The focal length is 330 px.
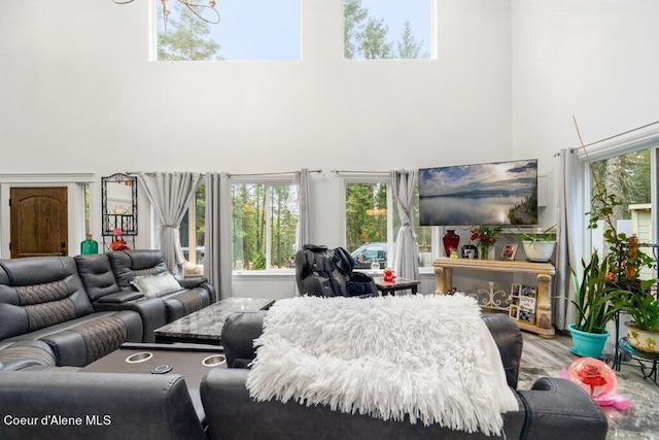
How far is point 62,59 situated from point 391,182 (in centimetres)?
518

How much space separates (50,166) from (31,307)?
124 inches

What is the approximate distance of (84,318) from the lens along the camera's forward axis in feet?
9.59

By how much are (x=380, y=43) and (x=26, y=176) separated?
5616 mm

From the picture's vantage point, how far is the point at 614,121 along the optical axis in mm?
3164

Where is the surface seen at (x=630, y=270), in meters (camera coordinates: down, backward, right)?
(0.41, -2.70, 2.45)

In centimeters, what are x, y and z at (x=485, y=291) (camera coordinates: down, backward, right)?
(100, -470, 221)

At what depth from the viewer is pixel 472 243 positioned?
489 cm

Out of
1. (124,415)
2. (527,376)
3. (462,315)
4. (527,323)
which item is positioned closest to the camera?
(124,415)

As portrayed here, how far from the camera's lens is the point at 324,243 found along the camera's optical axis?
4.96 m

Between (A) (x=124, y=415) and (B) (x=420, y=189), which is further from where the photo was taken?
(B) (x=420, y=189)

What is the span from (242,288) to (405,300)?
14.1 feet

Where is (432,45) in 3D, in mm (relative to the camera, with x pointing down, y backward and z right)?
(-2666, -5086, 1585)

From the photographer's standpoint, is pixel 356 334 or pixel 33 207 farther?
pixel 33 207

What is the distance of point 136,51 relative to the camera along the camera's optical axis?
16.2 ft

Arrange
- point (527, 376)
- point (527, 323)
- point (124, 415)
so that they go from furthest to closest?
1. point (527, 323)
2. point (527, 376)
3. point (124, 415)

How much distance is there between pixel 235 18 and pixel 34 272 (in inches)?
175

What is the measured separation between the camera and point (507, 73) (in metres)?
4.97

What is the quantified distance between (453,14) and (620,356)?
479cm

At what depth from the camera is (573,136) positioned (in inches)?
147

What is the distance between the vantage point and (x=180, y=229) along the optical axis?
500 cm

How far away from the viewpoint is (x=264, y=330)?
3.17 ft
